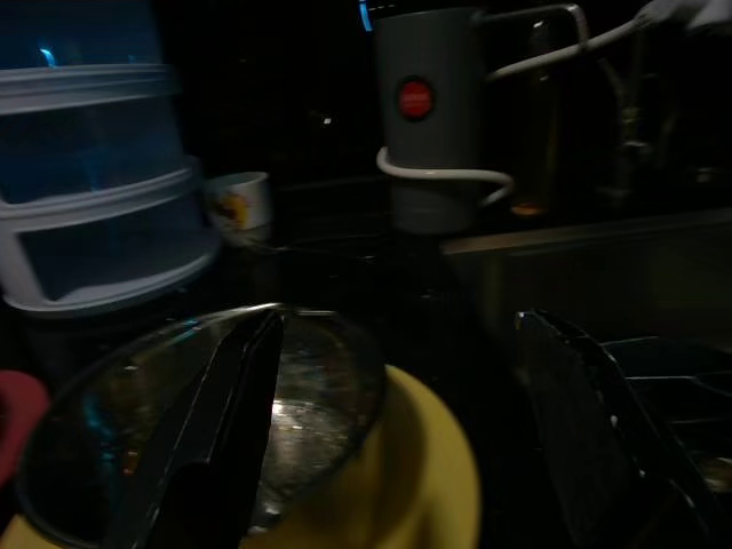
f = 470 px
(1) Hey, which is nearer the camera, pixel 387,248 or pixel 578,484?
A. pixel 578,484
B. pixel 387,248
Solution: A.
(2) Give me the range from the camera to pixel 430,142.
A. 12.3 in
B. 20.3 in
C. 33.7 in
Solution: B.
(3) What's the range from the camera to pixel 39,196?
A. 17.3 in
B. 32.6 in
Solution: A.
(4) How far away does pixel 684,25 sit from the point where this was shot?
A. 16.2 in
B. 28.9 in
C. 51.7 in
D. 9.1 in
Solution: A.
